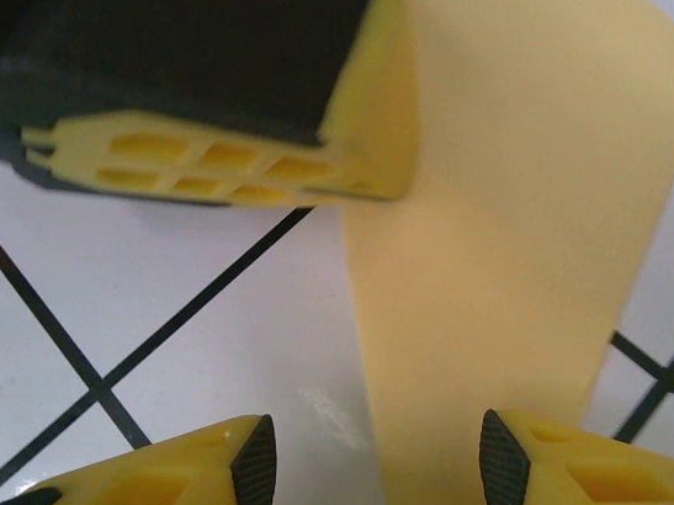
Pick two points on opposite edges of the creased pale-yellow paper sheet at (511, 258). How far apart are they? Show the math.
True size ≈ 7.9 cm
Opposite edges: (343, 218), (628, 287)
Size in the image = sqrt((628 - 343)^2 + (287 - 218)^2) = 293 px
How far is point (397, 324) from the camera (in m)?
0.13
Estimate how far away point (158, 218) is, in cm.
14.2
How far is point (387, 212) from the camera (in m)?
0.14
